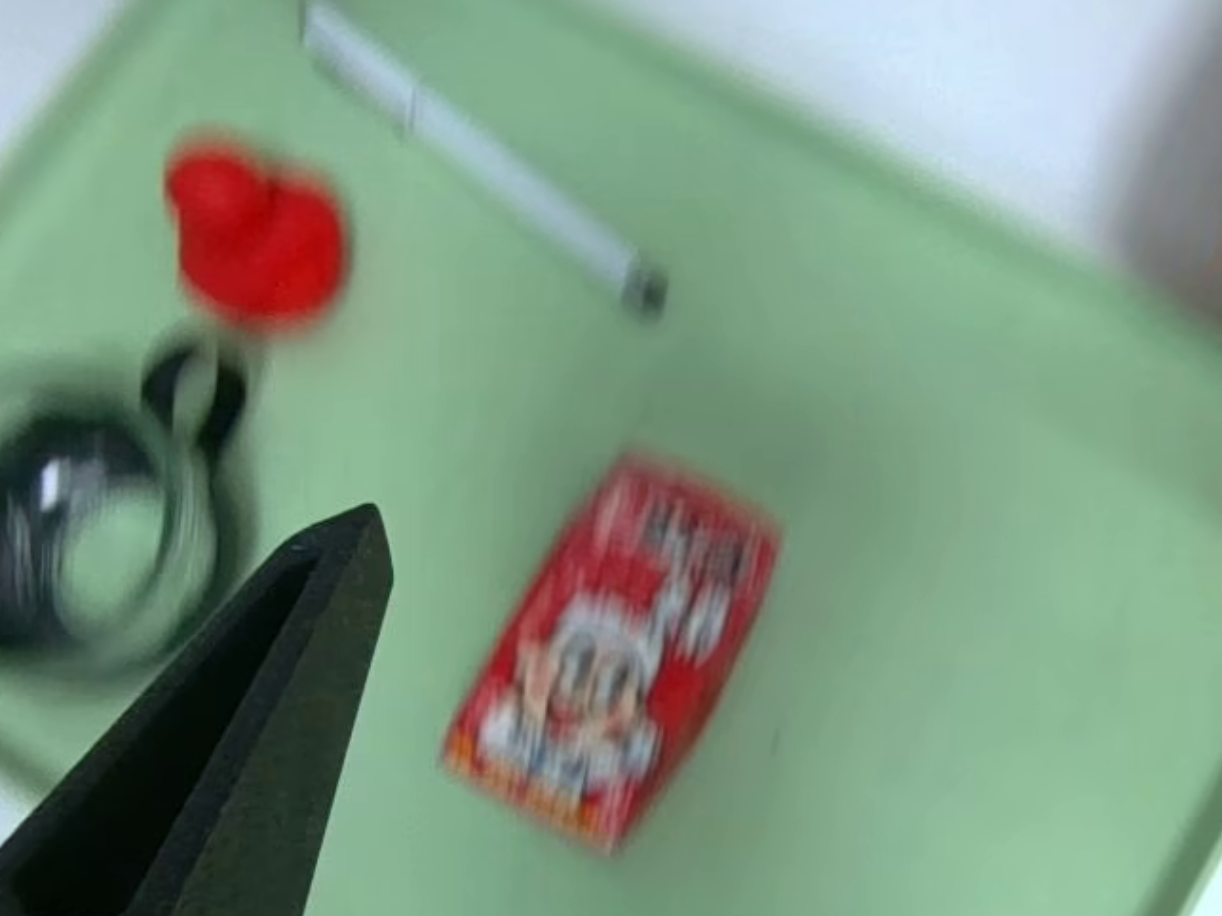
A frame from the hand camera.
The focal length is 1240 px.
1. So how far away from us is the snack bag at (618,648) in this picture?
0.297 meters.
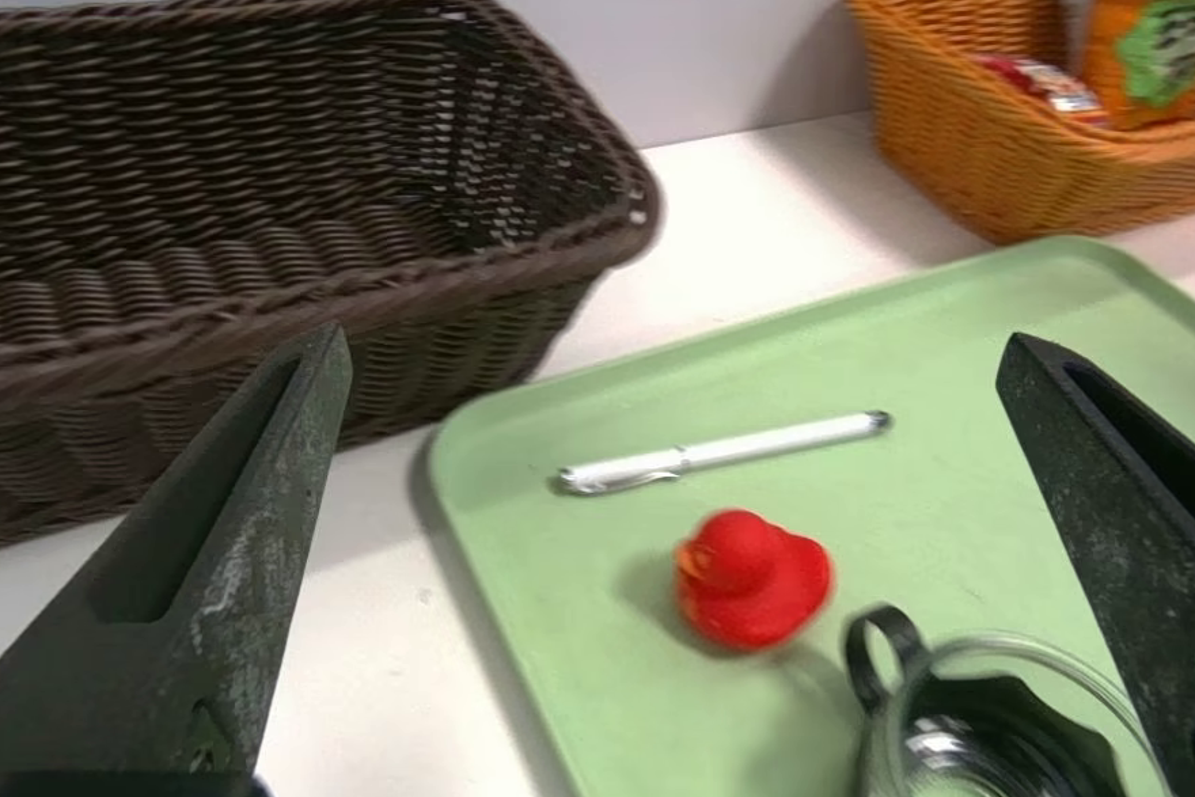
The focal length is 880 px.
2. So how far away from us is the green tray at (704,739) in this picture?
0.262 meters.
